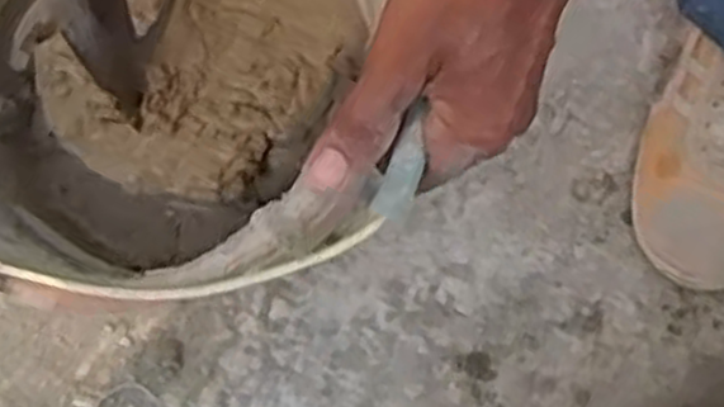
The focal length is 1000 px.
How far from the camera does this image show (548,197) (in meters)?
0.668

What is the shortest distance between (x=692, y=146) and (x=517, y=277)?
131mm

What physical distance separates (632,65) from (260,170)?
0.276 meters

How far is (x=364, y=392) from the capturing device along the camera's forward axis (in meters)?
0.627

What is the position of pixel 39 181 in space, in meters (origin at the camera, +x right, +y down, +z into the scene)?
(-0.193, -0.012, 0.582)

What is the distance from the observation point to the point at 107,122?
59.2 centimetres

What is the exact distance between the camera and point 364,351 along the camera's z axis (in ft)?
2.071

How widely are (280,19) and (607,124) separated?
0.235 meters

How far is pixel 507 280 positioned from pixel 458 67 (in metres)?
0.291

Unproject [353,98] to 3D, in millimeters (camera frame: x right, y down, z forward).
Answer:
(-4, -42, 398)

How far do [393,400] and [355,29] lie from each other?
225 mm

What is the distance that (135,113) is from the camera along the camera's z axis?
0.565 metres

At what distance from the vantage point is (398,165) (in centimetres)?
41.1

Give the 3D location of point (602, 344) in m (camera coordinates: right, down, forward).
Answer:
(0.145, 0.084, 0.646)

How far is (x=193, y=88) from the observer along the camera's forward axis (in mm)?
584

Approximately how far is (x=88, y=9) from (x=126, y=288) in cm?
16.8

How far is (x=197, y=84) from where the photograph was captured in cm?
58.5

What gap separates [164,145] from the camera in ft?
1.905
